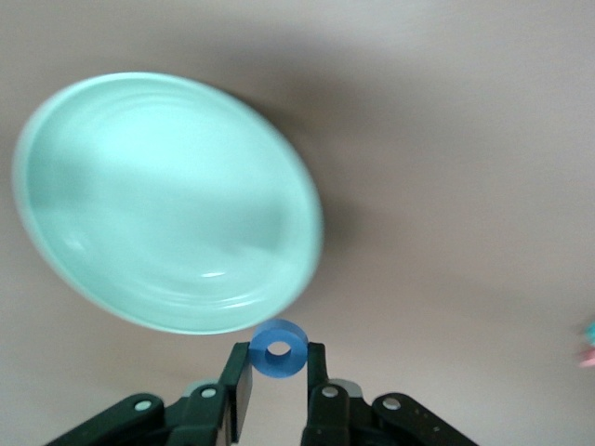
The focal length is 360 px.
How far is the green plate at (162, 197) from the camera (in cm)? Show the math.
Actual span ≈ 21.1 cm
Opposite edges: (16, 152), (319, 253)
Apparent span = √((319 - 16)² + (253 - 152)²) = 319 px
Distance from the camera = focal length · actual span / apparent span = 360 · 21.1 / 319 = 23.8 cm
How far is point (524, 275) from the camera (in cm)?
27.8
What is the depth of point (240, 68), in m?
0.213
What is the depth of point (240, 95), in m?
0.221
